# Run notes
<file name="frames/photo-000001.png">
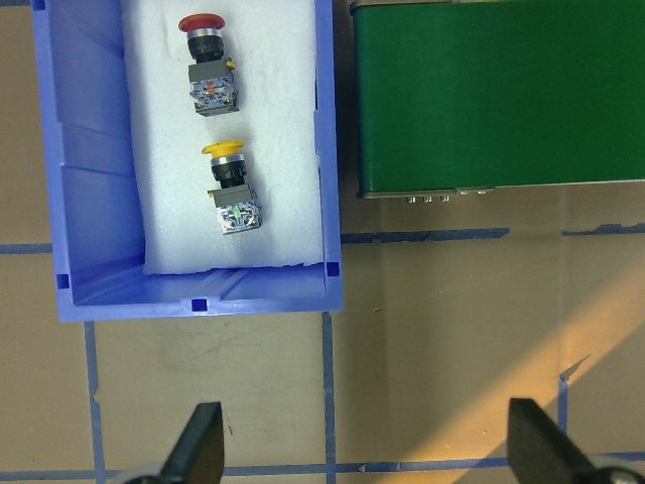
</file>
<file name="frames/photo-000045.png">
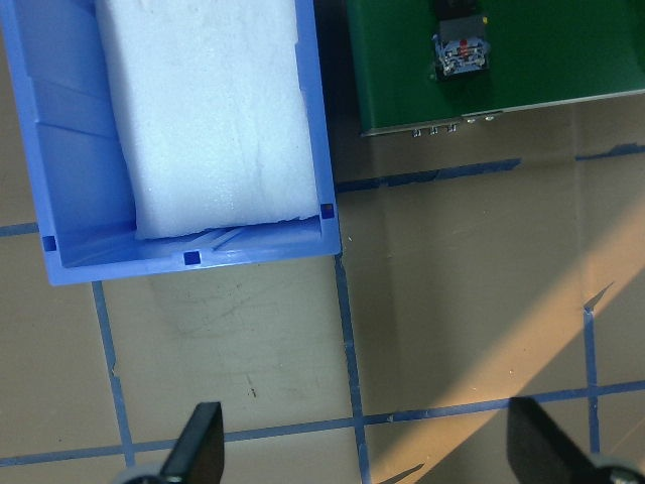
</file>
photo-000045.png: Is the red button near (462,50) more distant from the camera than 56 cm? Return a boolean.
False
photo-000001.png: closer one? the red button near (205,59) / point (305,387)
The red button near (205,59)
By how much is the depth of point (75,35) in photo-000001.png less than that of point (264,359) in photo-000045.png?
10.7 cm
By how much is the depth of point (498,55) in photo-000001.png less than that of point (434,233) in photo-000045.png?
6.2 cm
